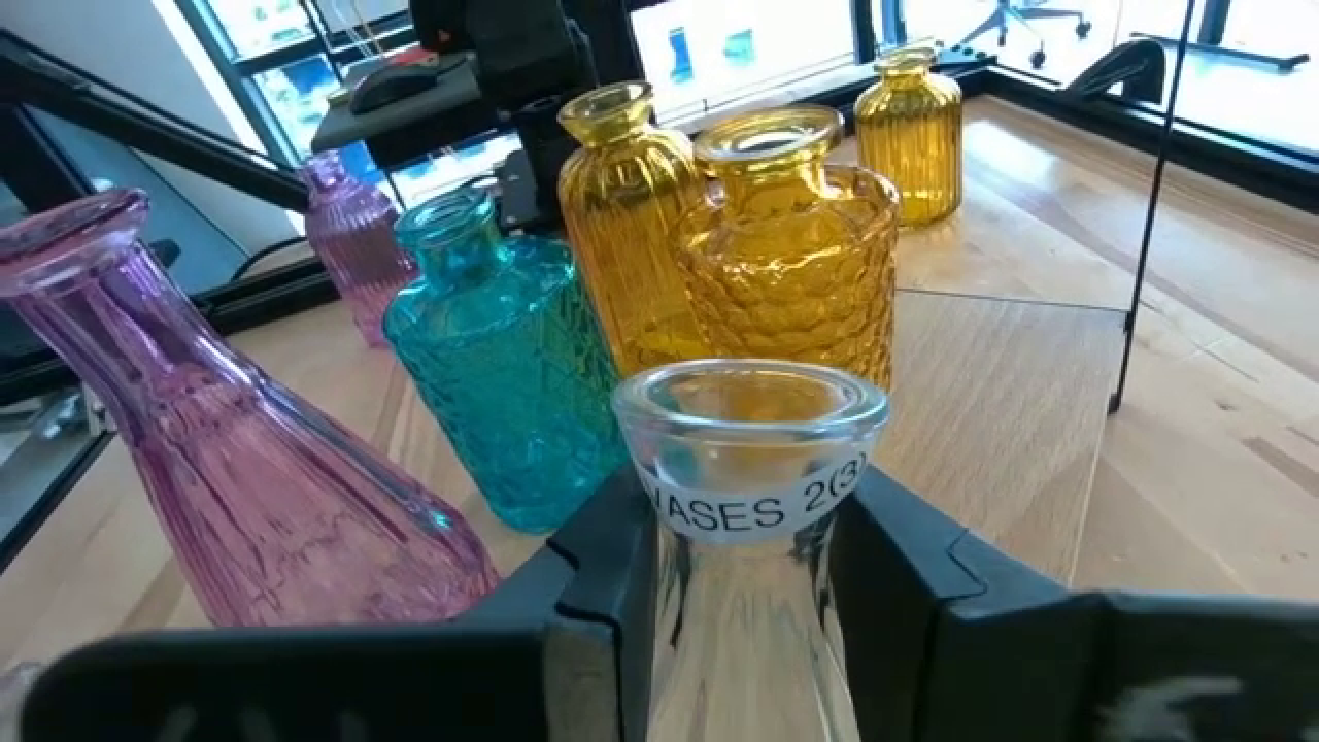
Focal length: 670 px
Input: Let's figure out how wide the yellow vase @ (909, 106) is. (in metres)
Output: 0.059 m
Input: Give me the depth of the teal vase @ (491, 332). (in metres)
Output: 0.186 m
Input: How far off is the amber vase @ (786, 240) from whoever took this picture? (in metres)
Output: 0.191 m
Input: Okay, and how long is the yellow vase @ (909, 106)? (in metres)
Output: 0.102 m
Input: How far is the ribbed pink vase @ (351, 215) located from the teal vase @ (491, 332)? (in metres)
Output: 0.306 m
